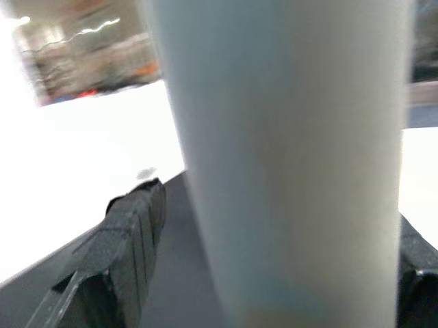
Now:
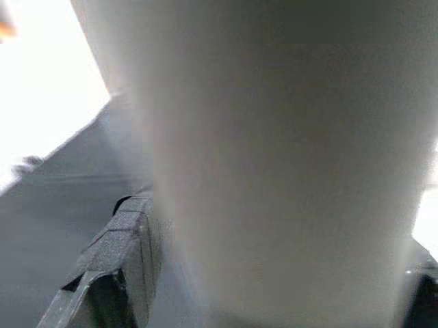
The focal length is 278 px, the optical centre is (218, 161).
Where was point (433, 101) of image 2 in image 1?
out of view
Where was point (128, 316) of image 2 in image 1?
on the gripper
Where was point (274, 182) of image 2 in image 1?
out of view
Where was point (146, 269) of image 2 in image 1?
on the gripper
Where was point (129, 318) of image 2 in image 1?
on the gripper
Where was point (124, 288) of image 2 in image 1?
on the gripper
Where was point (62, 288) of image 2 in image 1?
on the gripper
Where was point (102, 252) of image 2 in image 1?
on the gripper
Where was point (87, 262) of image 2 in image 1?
on the gripper
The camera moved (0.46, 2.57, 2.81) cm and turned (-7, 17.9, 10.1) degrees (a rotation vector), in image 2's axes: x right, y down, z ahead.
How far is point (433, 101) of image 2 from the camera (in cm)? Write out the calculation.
Match in image 1: out of view, so can't triangulate
Depth by eye ≈ 4.5 cm
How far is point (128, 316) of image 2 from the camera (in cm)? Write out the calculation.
Match in image 1: it moves with the camera, so can't triangulate
Depth by eye ≈ 6.5 cm
